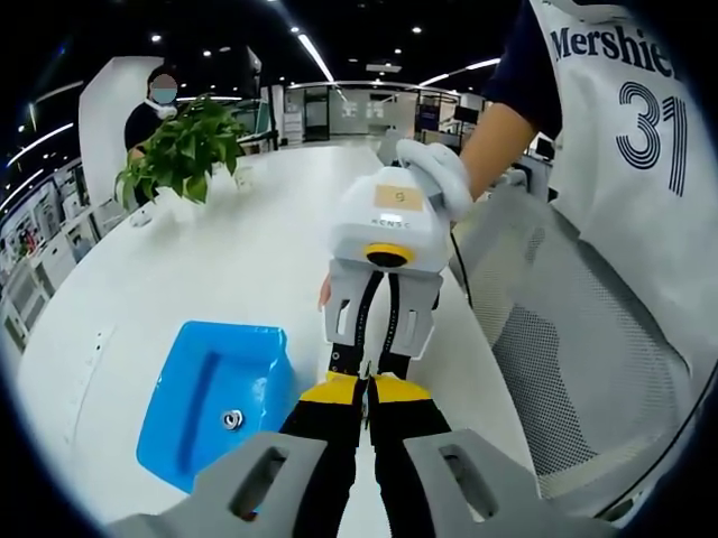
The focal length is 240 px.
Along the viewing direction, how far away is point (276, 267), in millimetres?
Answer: 369
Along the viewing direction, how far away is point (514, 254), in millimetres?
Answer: 291
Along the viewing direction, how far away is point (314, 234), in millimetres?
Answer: 454
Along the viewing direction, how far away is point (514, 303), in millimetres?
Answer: 283
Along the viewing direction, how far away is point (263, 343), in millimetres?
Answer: 210
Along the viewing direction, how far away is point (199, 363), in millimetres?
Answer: 204
